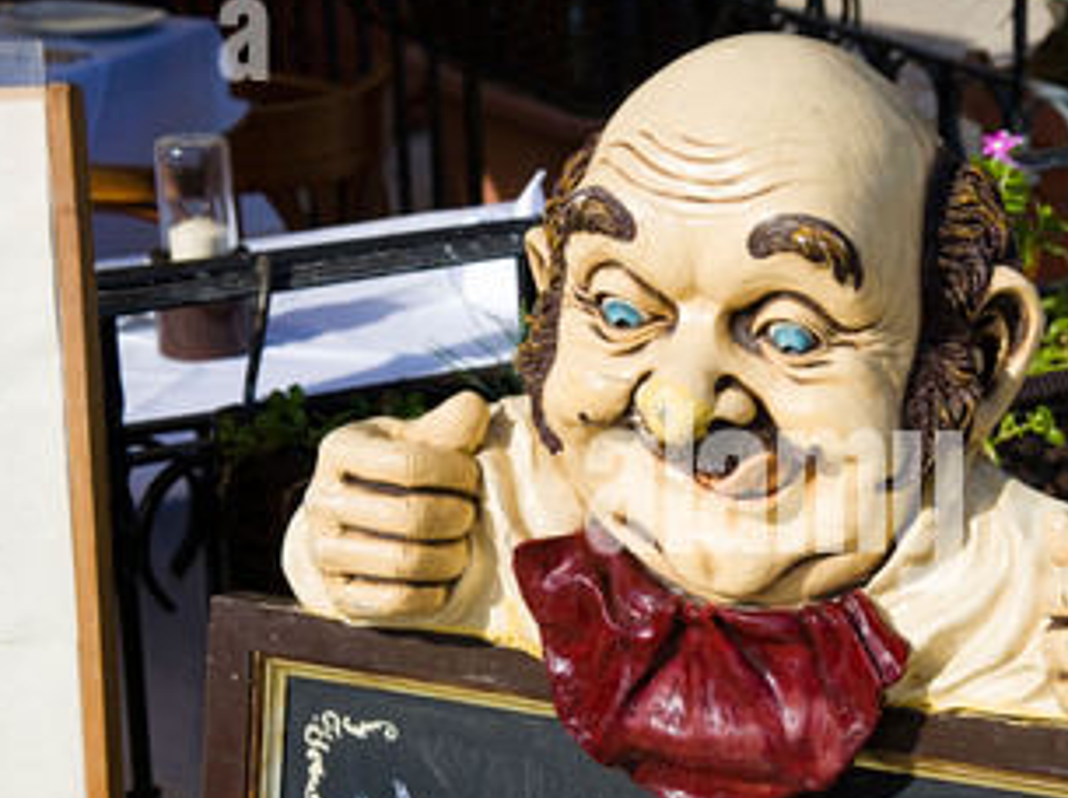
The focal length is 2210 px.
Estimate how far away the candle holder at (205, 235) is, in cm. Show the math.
Opposite edges: (201, 132), (205, 361)
True size ≈ 35.0 cm
Apparent size = √((205 − 201)² + (361 − 132)²) = 229 px
Depth = focal length × true size / apparent size = 2210 × 35.0 / 229 = 337.8 cm
